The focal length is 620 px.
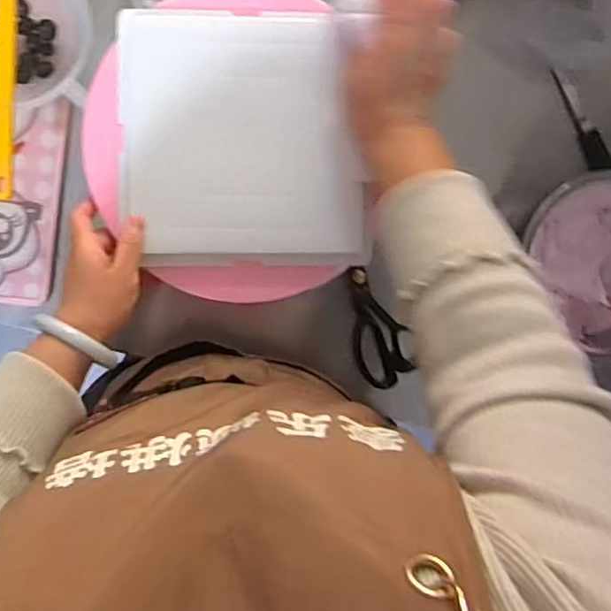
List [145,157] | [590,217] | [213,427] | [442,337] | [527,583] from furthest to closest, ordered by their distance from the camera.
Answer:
[590,217] → [145,157] → [442,337] → [213,427] → [527,583]

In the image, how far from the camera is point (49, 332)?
1.606ft

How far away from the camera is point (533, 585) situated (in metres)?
0.263

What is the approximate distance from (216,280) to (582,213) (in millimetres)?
400

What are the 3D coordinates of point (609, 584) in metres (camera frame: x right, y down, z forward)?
(0.117, 0.108, 0.264)

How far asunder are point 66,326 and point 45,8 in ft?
1.145

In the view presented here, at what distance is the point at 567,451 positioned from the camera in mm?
352

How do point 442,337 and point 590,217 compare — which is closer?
point 442,337

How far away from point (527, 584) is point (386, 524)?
0.206ft

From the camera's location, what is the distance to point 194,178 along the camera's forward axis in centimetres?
55.4

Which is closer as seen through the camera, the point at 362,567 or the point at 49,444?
the point at 362,567

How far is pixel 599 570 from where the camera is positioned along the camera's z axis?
0.270 m

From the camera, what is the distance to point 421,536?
296 mm

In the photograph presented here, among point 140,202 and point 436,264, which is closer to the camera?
point 436,264

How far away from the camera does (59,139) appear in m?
0.637

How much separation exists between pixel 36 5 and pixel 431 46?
15.74 inches

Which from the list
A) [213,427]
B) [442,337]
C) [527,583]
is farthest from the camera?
[442,337]

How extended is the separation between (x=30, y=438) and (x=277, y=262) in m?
0.255

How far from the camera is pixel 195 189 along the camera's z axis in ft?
1.827

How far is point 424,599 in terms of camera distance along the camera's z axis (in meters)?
0.268

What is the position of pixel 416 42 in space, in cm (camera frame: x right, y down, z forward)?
(9.1, -21.9, 50.7)

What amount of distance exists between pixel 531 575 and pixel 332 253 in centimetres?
35.1

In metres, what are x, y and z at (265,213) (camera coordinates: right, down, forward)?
(-0.038, -0.086, 0.569)
